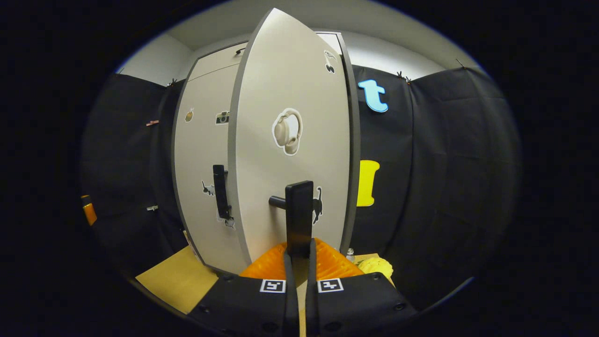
Determine whether pixel (368, 107) is positioned at a distance of less than 49 cm from the camera.
=> no
Is pixel (264, 84) nearer the camera than pixel (409, 236) is?
=> yes
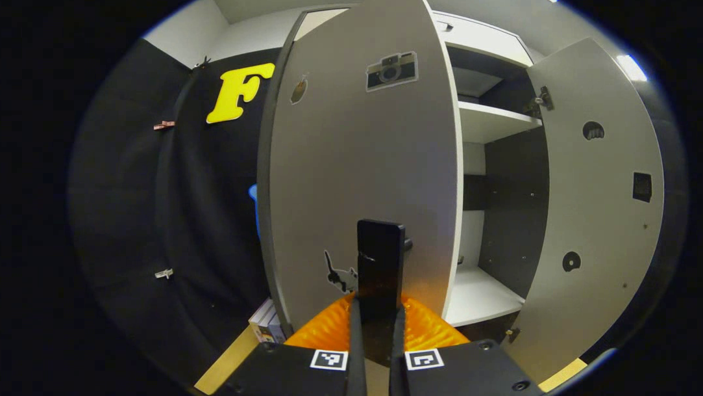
Determine whether pixel (268, 213) is positioned at a distance of less than 70 cm from the camera.
=> yes
Is pixel (463, 291) nearer the camera than pixel (280, 220) is?
=> no
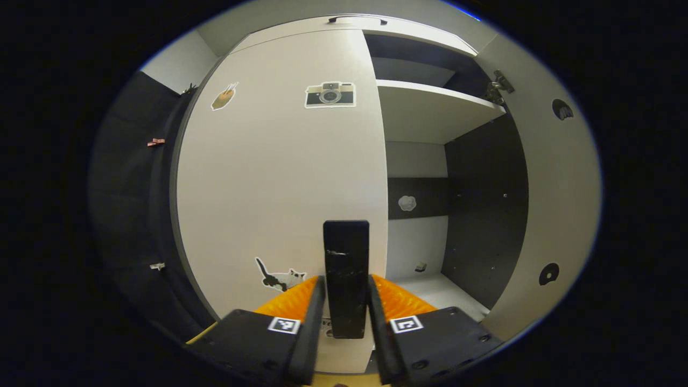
Determine whether pixel (331, 136) is positioned at a distance of less than 6 cm from the camera.
=> no
Is pixel (455, 159) nearer the camera than pixel (483, 254) is?
=> no
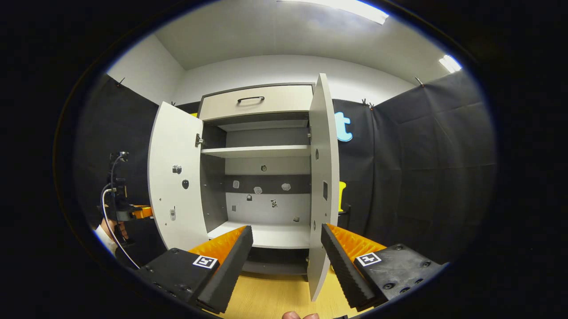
Determine whether pixel (320, 131) is positioned at a distance of less than 20 cm from the camera.
=> no
Is pixel (198, 220) nearer the camera than pixel (369, 220) is?
=> yes
